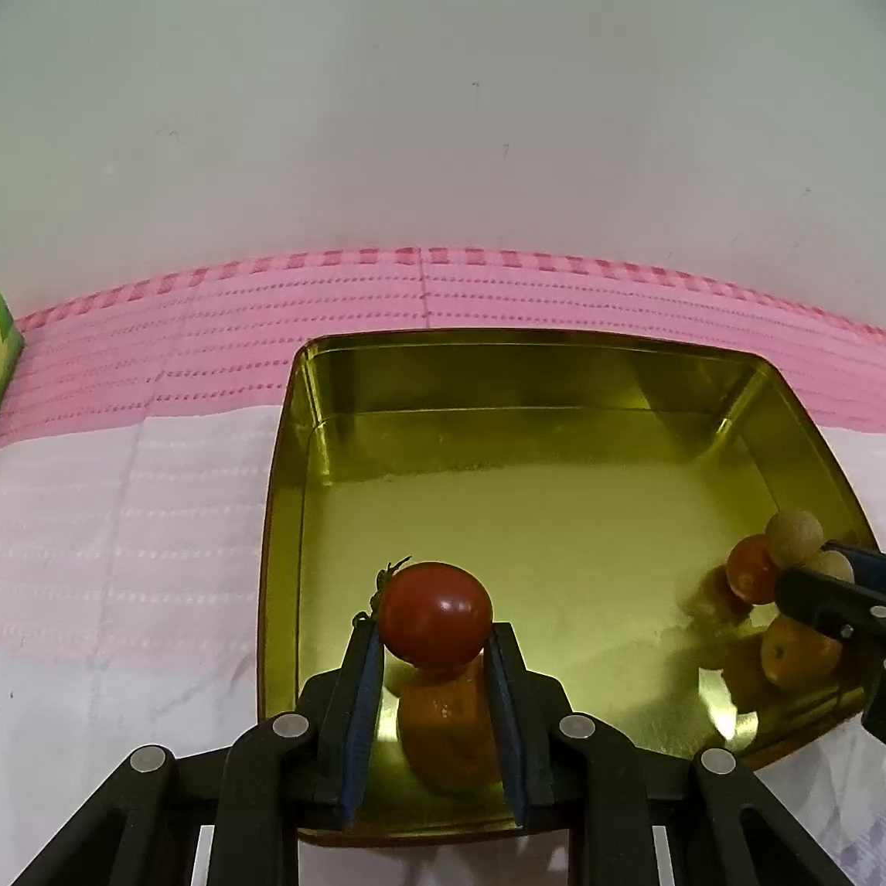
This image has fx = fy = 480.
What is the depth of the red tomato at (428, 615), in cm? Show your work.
Physical span ≈ 2.8 cm
Edge pixels: (376, 615), (492, 615)
Span in pixels = 492 - 376 = 116 px
Distance = focal length × physical span / span in pixels = 480 × 2.8 / 116 = 11.6 cm
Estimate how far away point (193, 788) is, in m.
0.06
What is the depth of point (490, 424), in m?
0.22
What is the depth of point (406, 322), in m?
0.27
